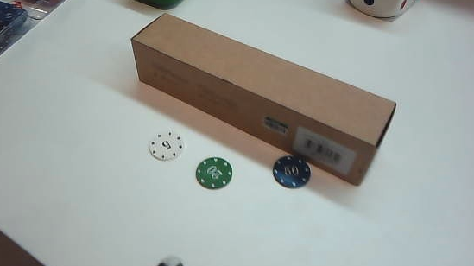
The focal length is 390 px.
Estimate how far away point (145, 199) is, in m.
0.399
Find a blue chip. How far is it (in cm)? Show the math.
Location: (291, 172)
Endpoints: (274, 163), (308, 180)
Size in the image = √((308 − 274)² + (180 − 163)²) = 38 px
True size ≈ 3.8 cm
Distance from the camera = focal length × true size ÷ size in the image = 390 × 3.8 ÷ 38 = 39.0 cm
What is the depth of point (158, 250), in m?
0.365
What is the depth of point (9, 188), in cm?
41.2
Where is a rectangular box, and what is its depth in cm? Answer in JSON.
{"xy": [263, 94], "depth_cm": 39.7}
